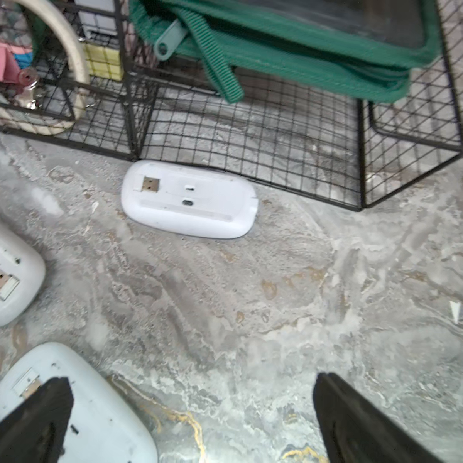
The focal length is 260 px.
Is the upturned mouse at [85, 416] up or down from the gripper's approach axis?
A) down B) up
A)
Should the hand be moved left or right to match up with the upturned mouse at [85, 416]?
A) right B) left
B)
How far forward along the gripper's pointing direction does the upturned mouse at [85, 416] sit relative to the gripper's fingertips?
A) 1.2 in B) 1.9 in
A)
